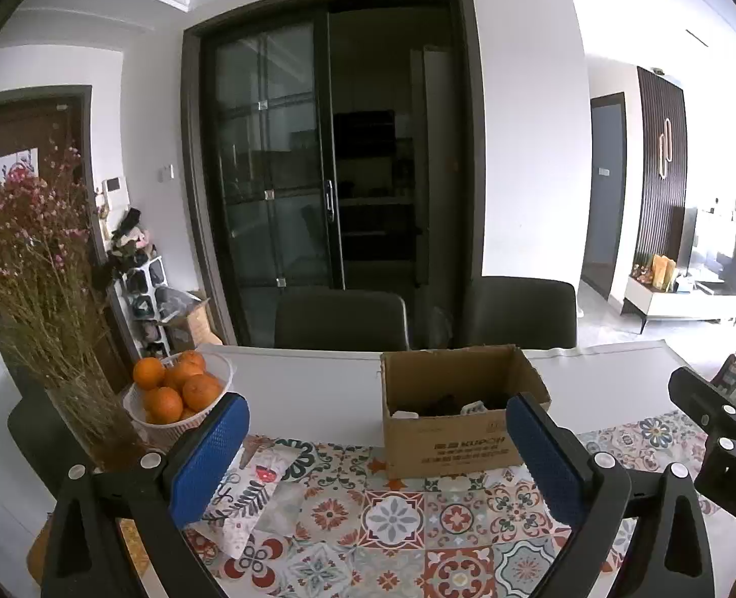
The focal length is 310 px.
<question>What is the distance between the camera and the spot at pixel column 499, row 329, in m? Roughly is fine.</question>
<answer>0.88 m</answer>
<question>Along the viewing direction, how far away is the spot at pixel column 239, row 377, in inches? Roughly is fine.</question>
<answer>27 in</answer>
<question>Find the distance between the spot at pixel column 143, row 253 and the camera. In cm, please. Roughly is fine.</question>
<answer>150 cm</answer>
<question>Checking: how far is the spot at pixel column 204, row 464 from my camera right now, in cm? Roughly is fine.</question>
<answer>8 cm</answer>
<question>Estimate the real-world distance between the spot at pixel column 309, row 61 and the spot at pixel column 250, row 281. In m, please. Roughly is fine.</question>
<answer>1.31 m</answer>
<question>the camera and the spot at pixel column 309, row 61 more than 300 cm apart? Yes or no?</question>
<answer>No</answer>
